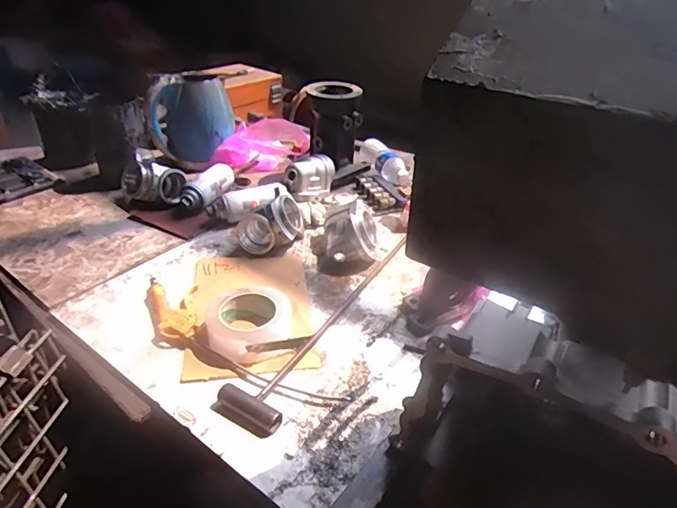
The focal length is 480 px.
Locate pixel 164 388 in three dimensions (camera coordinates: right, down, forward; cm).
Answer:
(-22.7, 17.6, 62.1)

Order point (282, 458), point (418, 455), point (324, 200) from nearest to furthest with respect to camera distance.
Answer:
point (418, 455), point (282, 458), point (324, 200)

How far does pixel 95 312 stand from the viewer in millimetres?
736

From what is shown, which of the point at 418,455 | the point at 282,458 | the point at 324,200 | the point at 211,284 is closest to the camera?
the point at 418,455

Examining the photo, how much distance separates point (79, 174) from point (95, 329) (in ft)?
1.97

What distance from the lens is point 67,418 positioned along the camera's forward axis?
26.86 inches

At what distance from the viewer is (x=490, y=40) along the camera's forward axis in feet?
0.74

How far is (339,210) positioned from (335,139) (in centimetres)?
29.4

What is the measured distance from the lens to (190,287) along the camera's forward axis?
0.79 m

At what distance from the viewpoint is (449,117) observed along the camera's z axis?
0.748 ft

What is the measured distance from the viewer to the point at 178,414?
58.9 cm

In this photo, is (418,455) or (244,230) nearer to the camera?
(418,455)

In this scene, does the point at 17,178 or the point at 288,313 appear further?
the point at 17,178

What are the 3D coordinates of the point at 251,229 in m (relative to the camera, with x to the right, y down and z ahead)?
(-0.164, -0.046, 0.892)

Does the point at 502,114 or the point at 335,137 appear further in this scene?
the point at 335,137

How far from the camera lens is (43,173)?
3.627ft

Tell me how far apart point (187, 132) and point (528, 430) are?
3.374 feet

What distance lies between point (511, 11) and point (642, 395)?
0.29 metres

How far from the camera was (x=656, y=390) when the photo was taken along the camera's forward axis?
0.36 metres

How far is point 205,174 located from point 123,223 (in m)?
0.19

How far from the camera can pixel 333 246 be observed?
0.85m

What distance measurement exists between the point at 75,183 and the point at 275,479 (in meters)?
0.92

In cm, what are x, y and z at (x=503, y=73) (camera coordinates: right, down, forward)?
(7.4, -8.1, 21.3)
